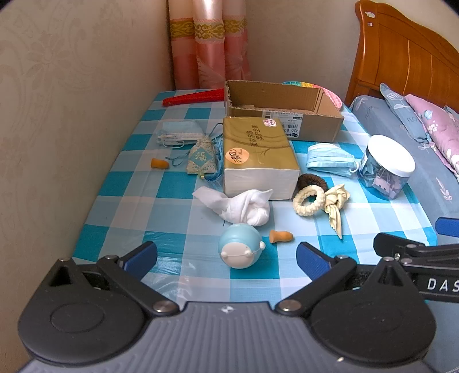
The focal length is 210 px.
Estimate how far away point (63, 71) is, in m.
0.181
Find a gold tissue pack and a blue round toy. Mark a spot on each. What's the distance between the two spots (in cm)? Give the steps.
Gold tissue pack: at (258, 155), depth ≈ 27.0 cm
Blue round toy: at (241, 249), depth ≈ 20.2 cm
Difference across the image ≈ 10.7 cm
Depth difference = 27.0 - 20.2 = 6.8 cm
Distance = √(difference across the image² + depth difference²) = √(10.7² + 6.8²) = 12.7 cm
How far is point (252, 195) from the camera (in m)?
0.255
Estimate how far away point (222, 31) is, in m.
0.492
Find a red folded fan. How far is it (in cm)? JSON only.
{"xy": [195, 95], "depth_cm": 51.1}
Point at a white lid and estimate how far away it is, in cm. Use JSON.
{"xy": [387, 166], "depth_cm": 26.2}
